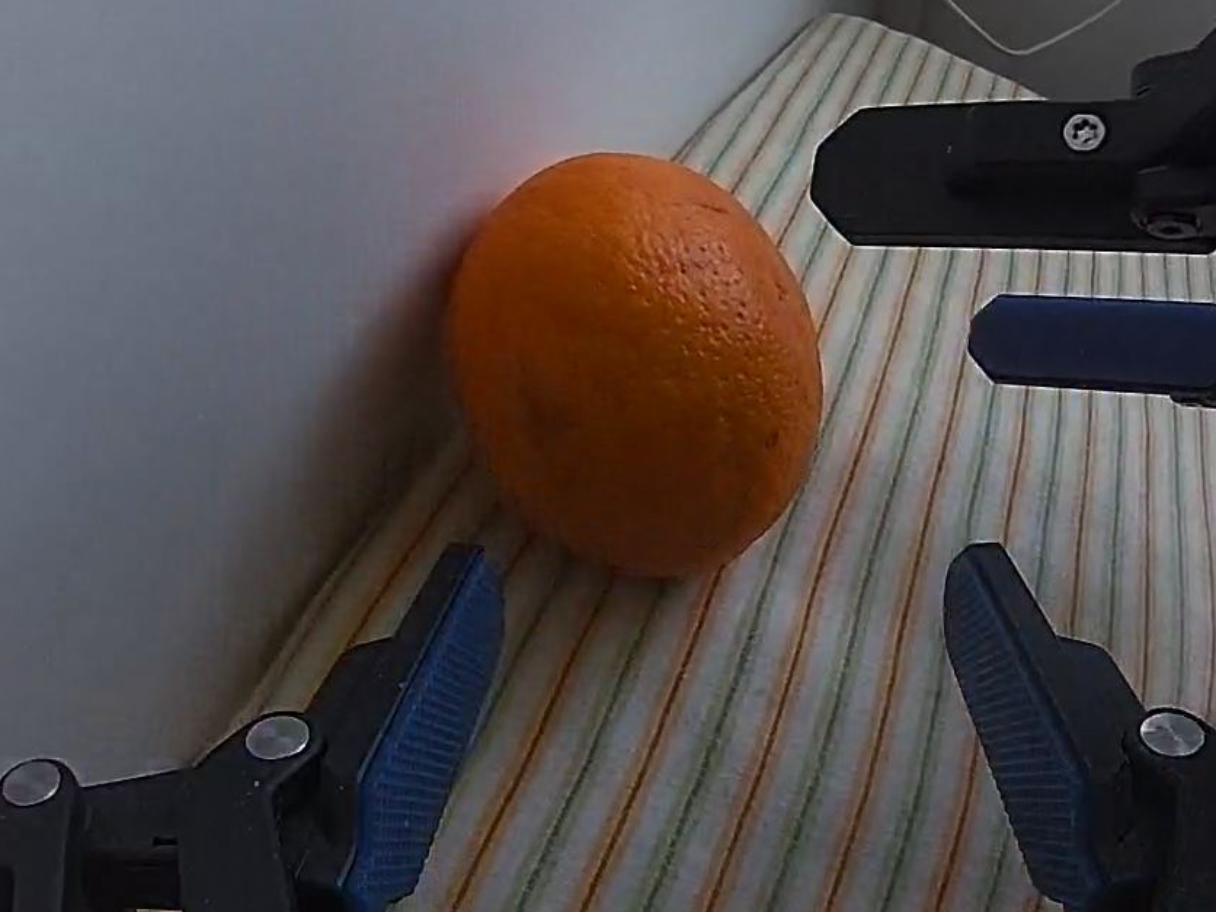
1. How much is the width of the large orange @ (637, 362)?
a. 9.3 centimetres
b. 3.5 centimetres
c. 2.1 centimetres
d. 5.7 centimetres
d. 5.7 centimetres
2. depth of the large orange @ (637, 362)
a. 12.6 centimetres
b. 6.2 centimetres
a. 12.6 centimetres
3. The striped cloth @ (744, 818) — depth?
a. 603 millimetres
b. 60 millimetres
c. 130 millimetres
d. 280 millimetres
c. 130 millimetres
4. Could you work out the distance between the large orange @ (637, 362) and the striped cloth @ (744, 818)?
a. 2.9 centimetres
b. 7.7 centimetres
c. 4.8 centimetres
b. 7.7 centimetres
